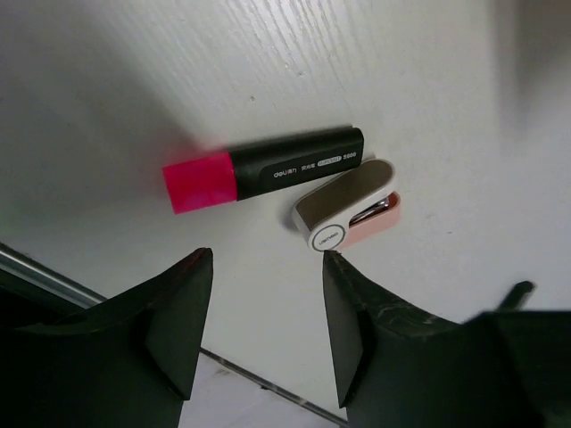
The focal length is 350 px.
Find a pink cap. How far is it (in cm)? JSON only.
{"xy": [199, 183], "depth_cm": 16.6}
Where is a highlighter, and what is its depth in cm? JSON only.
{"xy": [256, 168], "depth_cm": 17.0}
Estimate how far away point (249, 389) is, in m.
0.336
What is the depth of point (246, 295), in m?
0.251
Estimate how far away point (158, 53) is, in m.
0.139
